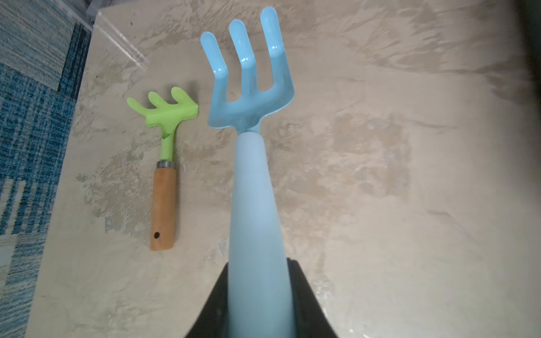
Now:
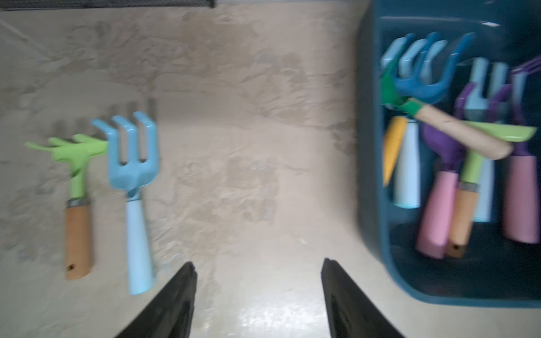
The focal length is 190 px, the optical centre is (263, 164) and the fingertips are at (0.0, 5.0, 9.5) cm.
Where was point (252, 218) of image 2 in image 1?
[375, 192]
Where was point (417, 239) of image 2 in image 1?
out of view
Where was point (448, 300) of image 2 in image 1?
out of view
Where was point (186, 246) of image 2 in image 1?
[284, 225]
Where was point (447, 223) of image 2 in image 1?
out of view
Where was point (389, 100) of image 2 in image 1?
out of view
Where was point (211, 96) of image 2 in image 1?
[310, 50]
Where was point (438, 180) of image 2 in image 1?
out of view
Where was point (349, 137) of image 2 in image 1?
[517, 80]
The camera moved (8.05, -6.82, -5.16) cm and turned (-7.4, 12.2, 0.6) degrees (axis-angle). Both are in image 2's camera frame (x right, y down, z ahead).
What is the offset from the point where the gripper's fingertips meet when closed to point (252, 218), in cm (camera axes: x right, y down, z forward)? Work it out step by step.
In image 1: (375, 192)
Lens distortion: small
Corrected for the turn = (375, 192) rotated by (7.4, -12.2, -0.6) degrees = (325, 165)
Shift in x = 325 - 252 = 73 px
Pixels from centre = 325 - 263 = 62 px
Depth = (focal length * move right - pixels from centre * move ahead) / shift = (190 * 8.05 - 62 * (-5.16)) / 73 = (1529.5 - (-319.92)) / 73 = 1849.42 / 73 = 25.3 cm
Right of the camera ≈ -1.4 cm
Down from the camera ≈ 6.8 cm
Offset = (right, down, depth) - fingertips = (-1.4, 6.8, 25.3) - (0.0, 5.0, 9.5) = (-1.4, 1.8, 15.8) cm
Would the fingertips close on that exact spot? no
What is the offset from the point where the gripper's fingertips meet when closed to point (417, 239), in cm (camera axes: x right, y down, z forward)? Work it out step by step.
In image 1: out of view, so can't triangulate
Depth ≈ 24.5 cm
Right of the camera ≈ 20.0 cm
Down from the camera ≈ 9.2 cm
Offset = (right, down, depth) - fingertips = (20.0, 9.2, 24.5) - (0.0, 5.0, 9.5) = (20.0, 4.2, 15.0) cm
Would the fingertips close on that exact spot? no
